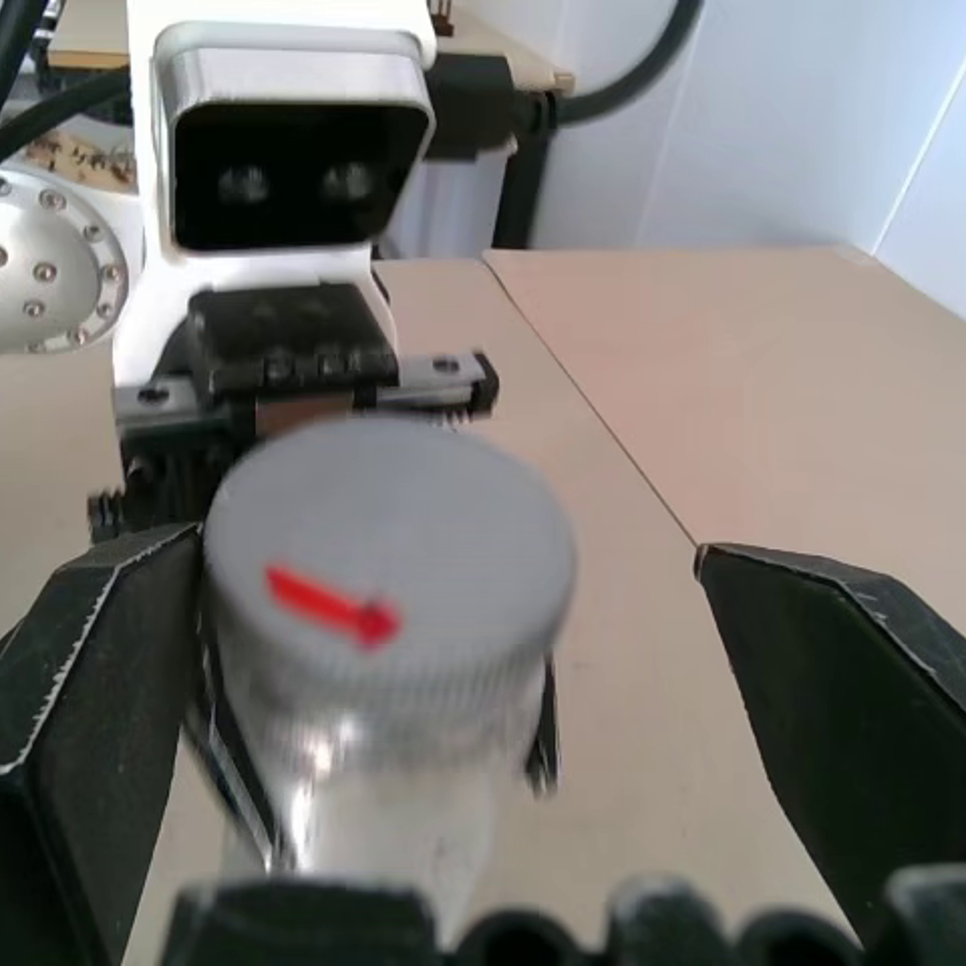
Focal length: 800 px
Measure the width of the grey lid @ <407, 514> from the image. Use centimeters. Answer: 4.4 cm, roughly.
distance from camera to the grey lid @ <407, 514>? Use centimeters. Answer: Its depth is about 10.1 cm.
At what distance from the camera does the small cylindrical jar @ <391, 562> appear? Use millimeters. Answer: 94 mm from the camera.
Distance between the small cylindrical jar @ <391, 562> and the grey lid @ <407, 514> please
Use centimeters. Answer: Just about 0.9 cm.
